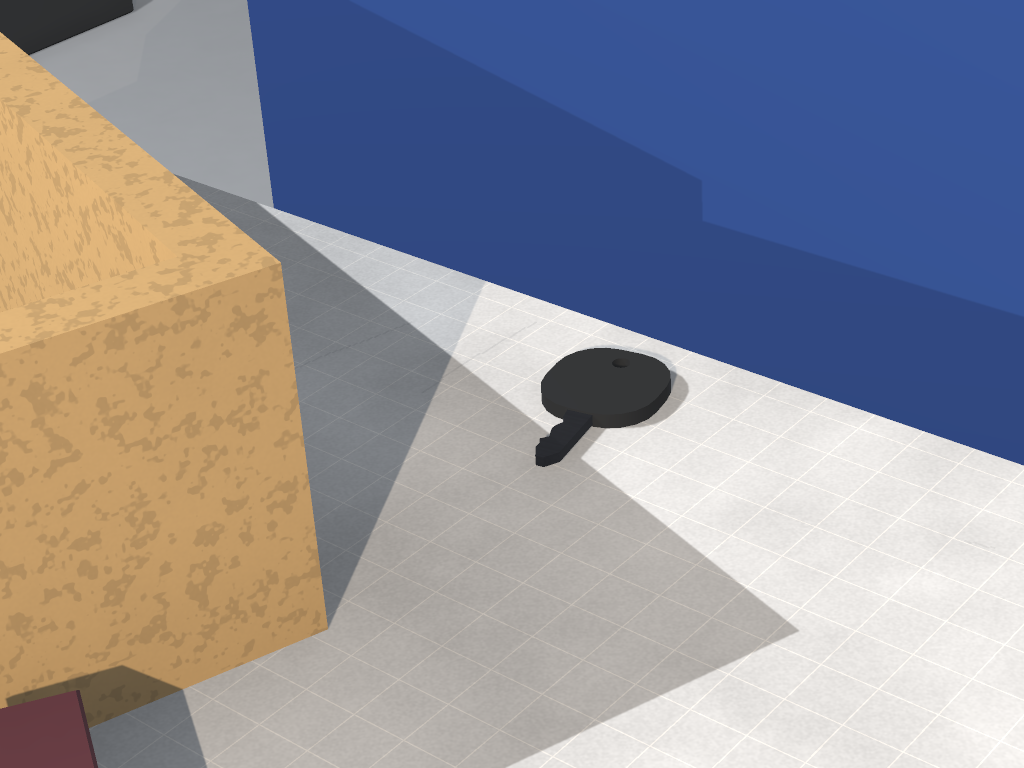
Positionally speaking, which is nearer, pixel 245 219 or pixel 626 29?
pixel 245 219

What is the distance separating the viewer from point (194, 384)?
34.0 cm

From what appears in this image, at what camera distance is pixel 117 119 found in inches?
115.88

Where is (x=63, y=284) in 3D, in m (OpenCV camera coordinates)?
(-0.088, -0.020, 0.408)

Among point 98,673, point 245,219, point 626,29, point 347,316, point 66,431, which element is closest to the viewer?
point 66,431

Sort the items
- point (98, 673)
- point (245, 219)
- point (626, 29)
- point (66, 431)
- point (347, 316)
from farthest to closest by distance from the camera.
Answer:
1. point (626, 29)
2. point (245, 219)
3. point (347, 316)
4. point (98, 673)
5. point (66, 431)

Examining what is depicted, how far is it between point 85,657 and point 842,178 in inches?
21.45

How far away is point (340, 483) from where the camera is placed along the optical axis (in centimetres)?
41.8

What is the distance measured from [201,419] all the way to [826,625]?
116 mm

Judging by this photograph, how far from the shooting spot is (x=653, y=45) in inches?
34.35

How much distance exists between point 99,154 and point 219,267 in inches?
2.15

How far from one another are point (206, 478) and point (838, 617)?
0.376 feet

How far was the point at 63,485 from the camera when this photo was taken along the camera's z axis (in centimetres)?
33.4

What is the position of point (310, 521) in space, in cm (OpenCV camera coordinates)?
(-3.5, 2.4, 36.5)

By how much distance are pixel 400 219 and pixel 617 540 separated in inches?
25.34

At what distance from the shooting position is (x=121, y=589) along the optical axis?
0.349 metres

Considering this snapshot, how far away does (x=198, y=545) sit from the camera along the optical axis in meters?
0.354

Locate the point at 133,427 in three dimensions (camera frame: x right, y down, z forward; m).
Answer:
(-0.061, 0.007, 0.337)

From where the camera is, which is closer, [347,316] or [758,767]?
[758,767]

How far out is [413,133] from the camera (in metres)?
0.992

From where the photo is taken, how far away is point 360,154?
102.4cm

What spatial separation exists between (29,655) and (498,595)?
87mm
